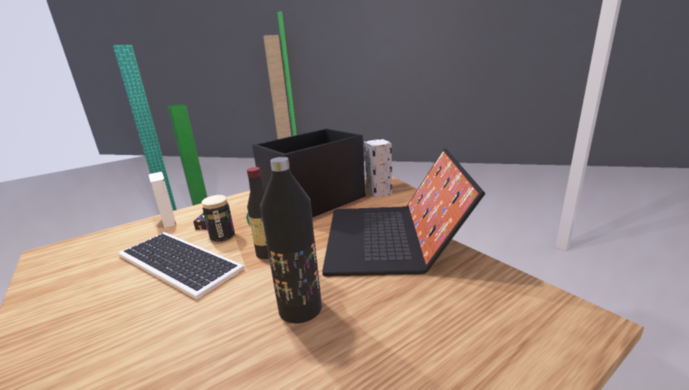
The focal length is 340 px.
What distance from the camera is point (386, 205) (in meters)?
1.12

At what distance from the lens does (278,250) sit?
59.2 centimetres

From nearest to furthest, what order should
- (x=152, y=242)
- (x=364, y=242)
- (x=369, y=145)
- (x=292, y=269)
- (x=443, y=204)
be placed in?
(x=292, y=269)
(x=443, y=204)
(x=364, y=242)
(x=152, y=242)
(x=369, y=145)

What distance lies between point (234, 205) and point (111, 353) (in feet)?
2.14

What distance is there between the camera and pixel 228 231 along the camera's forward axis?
3.173ft

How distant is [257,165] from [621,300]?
1693 mm

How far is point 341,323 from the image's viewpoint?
64.2 centimetres

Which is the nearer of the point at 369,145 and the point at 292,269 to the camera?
the point at 292,269

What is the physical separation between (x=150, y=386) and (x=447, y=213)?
2.136ft

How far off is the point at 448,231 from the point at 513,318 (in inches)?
8.12

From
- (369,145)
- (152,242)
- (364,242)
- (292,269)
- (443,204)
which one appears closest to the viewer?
(292,269)

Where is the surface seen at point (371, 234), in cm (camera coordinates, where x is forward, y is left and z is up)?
(92.5, -7.4, -10.7)

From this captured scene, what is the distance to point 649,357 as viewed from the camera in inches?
49.70

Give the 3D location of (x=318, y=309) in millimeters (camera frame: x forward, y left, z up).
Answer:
(669, 50, -225)

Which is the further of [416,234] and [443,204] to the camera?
[416,234]

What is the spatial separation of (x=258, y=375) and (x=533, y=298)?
1.740 feet

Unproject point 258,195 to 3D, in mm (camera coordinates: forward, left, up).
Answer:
(816, 205, -1)

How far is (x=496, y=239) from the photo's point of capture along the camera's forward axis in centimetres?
210.1

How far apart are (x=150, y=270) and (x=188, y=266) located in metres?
0.09

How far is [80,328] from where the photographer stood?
67.6 centimetres

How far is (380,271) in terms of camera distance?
30.24 inches

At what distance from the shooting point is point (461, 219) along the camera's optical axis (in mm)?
709
